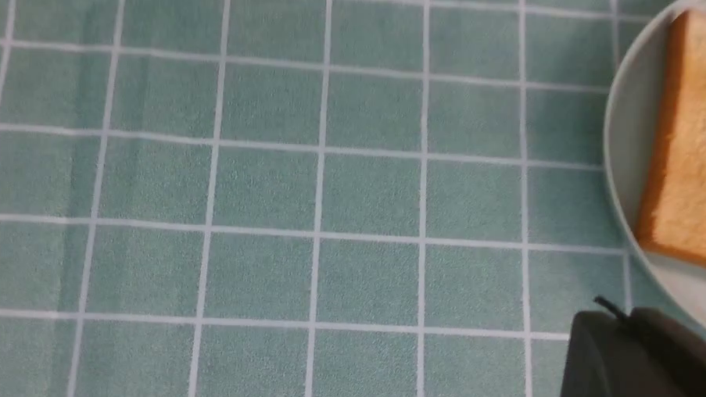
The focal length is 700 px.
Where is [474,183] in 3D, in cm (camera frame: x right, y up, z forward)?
(5.6, 0.7, 32.5)

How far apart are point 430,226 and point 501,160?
48 millimetres

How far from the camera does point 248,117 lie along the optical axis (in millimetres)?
314

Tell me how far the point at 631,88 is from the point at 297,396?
0.20 metres

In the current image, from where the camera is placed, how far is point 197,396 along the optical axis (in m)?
0.28

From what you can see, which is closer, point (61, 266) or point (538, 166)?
point (61, 266)

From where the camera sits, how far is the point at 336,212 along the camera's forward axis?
0.31m

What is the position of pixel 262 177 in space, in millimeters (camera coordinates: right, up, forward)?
(-40, 9, 309)

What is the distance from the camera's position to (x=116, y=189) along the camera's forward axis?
0.30 m

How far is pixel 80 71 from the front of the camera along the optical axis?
1.001 ft

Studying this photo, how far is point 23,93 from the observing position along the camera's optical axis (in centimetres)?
29.9

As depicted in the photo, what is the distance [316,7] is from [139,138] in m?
0.10

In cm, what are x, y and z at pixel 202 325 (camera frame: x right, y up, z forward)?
(-6.2, -5.2, 29.0)

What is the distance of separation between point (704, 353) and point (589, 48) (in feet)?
0.91

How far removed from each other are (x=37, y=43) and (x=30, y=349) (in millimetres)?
130

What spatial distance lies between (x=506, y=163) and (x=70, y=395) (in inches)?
8.29

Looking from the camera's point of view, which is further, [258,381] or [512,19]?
[512,19]

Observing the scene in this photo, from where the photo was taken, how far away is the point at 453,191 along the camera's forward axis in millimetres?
323

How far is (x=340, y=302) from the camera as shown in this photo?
11.90 inches

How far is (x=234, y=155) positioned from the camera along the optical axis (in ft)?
1.01

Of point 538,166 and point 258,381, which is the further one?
point 538,166
